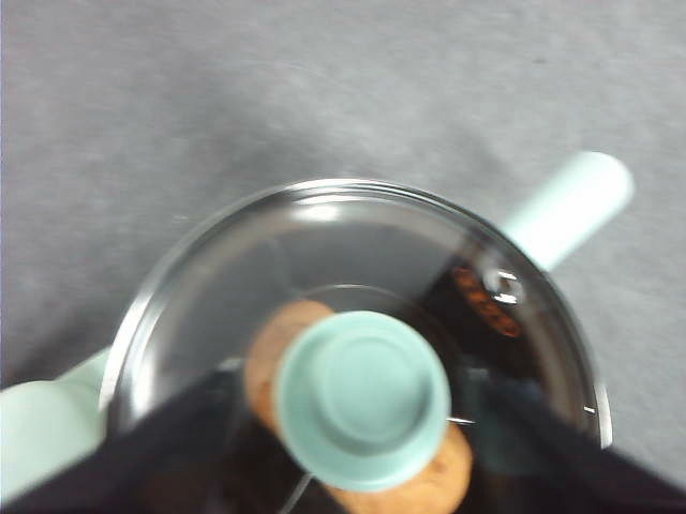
Q: If I drew a straight line from the surface at (x=34, y=105) to the knob @ (x=363, y=399), how long would it be?
A: 35.8 centimetres.
Q: Determine whether the knob @ (x=363, y=399) or the surface at (x=190, y=92) is closer to the camera.
A: The knob @ (x=363, y=399).
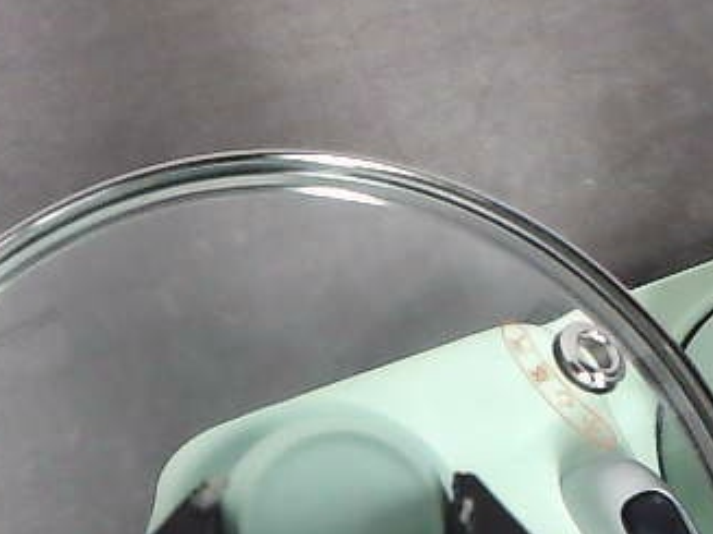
Q: If I drew a straight line from the surface at (x=149, y=223) to the surface at (x=25, y=456), how long would it be?
A: 26.9 centimetres.
Q: Determine whether the surface at (x=149, y=223) or the surface at (x=25, y=456) is closer to the camera.
A: The surface at (x=149, y=223).
